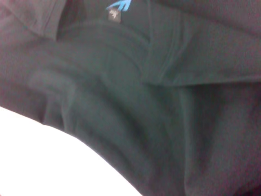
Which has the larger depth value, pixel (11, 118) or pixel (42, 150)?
Pixel (11, 118).
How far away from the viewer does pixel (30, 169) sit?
Approximately 0.360 meters.
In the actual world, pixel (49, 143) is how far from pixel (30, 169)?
Approximately 0.056 meters.
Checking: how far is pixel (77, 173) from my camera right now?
Approximately 0.307 meters.
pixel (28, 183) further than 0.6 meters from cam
No.
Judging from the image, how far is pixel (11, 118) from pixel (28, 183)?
Approximately 0.111 meters.
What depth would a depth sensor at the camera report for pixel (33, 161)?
Approximately 0.359 meters.
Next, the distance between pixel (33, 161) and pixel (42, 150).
Approximately 0.025 meters.
